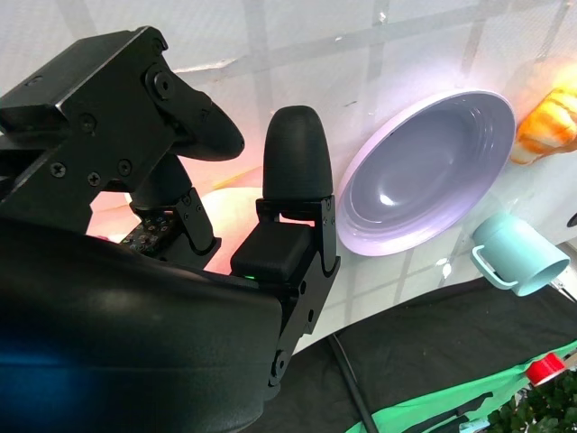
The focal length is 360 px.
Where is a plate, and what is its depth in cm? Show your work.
Pixel: (470, 121)
Endpoints: (346, 247), (499, 94)
Apparent size = sqrt((499 - 346)^2 + (247 - 94)^2) = 216 px
Actual size ≈ 18.8 cm
Distance from the camera = focal length * actual size / apparent size = 360 * 18.8 / 216 = 31.3 cm
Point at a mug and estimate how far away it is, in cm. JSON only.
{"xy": [519, 253], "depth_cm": 44.3}
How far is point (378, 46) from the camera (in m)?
0.257
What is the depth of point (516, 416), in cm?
271.2
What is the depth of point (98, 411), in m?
0.057
